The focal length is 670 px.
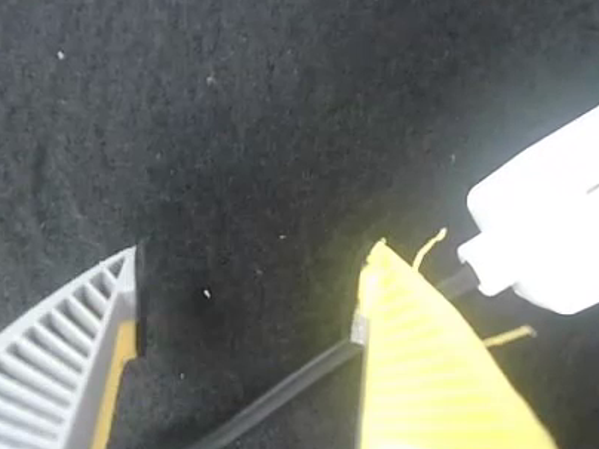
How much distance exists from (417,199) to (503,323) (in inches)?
1.28

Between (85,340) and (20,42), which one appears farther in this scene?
(20,42)

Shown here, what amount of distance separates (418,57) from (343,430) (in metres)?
0.08

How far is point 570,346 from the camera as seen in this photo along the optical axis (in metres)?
0.16

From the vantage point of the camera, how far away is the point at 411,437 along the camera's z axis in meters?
0.09

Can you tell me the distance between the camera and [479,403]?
0.09 m

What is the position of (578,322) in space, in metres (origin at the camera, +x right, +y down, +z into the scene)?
(0.060, 0.021, 0.158)

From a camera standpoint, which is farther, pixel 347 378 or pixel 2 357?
pixel 347 378

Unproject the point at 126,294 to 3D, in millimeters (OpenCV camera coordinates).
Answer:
(-29, 12, 110)

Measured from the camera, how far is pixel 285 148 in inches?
5.62

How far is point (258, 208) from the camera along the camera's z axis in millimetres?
142

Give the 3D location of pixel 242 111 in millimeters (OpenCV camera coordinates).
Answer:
(-12, -24, 140)

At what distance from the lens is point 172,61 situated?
136mm

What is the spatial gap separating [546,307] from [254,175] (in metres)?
0.07

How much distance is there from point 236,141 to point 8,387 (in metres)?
0.07

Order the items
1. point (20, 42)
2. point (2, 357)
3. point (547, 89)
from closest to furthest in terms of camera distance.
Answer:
point (2, 357), point (20, 42), point (547, 89)

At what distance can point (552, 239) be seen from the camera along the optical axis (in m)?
0.14

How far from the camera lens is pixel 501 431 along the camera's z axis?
3.41 inches

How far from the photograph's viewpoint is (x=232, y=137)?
0.14 meters

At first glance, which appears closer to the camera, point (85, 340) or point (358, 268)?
point (85, 340)

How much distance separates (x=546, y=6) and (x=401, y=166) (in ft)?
0.16

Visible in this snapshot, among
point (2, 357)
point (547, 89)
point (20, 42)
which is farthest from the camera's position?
point (547, 89)

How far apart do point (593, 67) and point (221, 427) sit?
11.2cm
